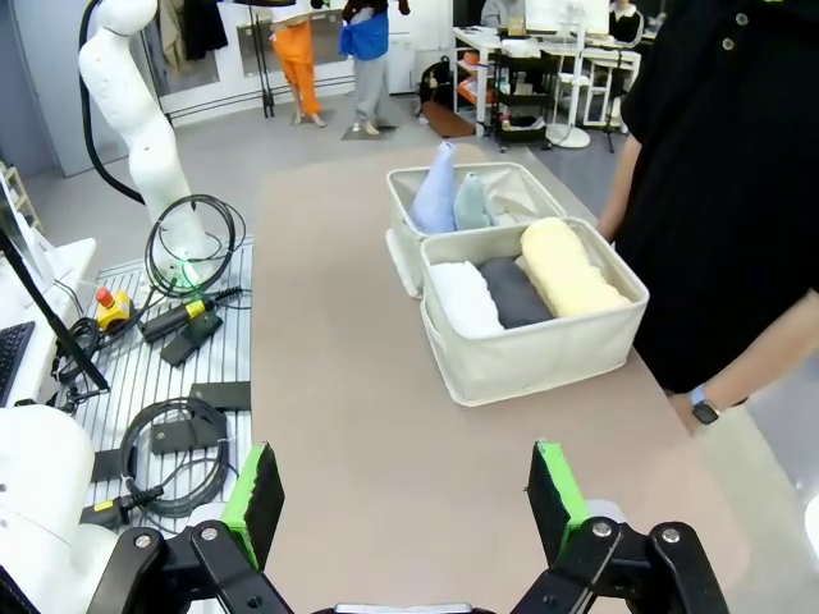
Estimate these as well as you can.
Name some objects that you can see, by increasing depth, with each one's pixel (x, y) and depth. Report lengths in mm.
1. white fabric storage bin: [557, 352]; 584 mm
2. rolled yellow towel: [559, 267]; 642 mm
3. black wristwatch: [703, 409]; 643 mm
4. rolled white towel: [462, 292]; 646 mm
5. rolled dark gray towel: [518, 303]; 653 mm
6. white desk: [39, 354]; 821 mm
7. red emergency stop button: [104, 296]; 902 mm
8. white fabric storage bin: [517, 197]; 907 mm
9. white desk: [485, 42]; 2893 mm
10. white desk: [611, 58]; 2956 mm
11. black backpack: [437, 85]; 3548 mm

